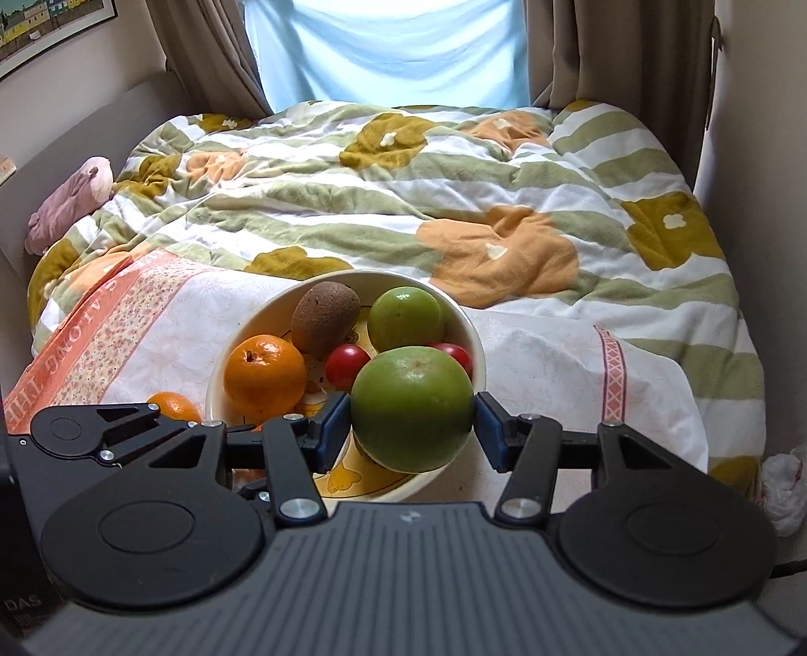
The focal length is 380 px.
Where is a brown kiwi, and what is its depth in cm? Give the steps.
Position in the image: (323, 317)
Opposite edges: (299, 301), (347, 334)
Apparent size = √((347 - 299)² + (334 - 301)²) = 58 px
True size ≈ 4.5 cm
Depth = focal length × true size / apparent size = 380 × 4.5 / 58 = 29.5 cm
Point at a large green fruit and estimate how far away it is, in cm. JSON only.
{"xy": [413, 395], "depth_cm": 12.4}
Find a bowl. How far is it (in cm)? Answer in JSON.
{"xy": [354, 479], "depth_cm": 22.6}
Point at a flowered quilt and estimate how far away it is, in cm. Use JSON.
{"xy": [530, 210], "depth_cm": 67.8}
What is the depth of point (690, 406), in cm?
20.8
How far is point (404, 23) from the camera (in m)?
1.119
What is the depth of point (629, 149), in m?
0.733
